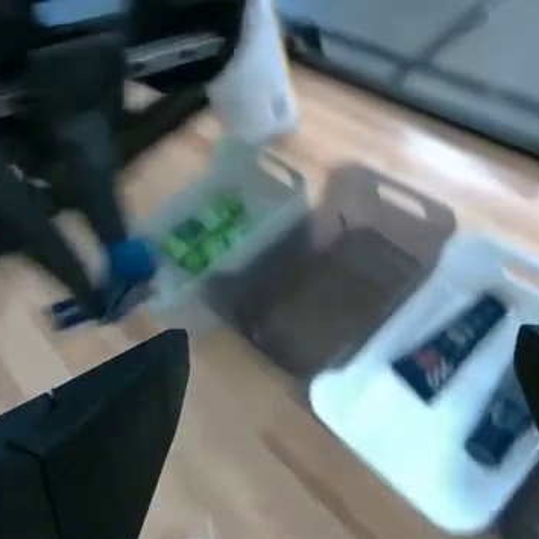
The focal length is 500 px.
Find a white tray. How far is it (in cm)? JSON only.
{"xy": [404, 433], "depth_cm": 39.3}
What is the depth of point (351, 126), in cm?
63.5
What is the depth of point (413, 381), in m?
0.41
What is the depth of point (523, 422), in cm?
36.3
